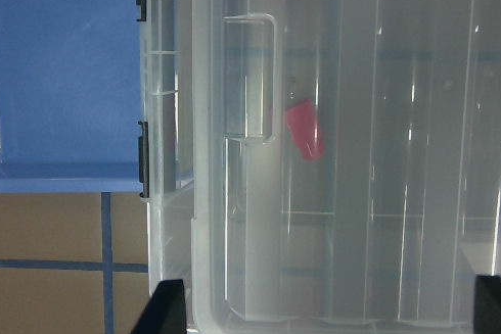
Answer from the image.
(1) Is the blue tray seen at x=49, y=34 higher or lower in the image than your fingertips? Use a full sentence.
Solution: The blue tray seen at x=49, y=34 is higher in the image.
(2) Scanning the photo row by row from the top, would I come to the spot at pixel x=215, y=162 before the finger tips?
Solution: Yes.
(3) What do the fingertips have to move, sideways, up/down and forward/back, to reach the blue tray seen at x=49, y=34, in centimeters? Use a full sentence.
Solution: To bring the fingertips to the blue tray, the gripper must move 25.6 centimeters to the left, 10.4 centimeters up and 32.6 centimeters forward.
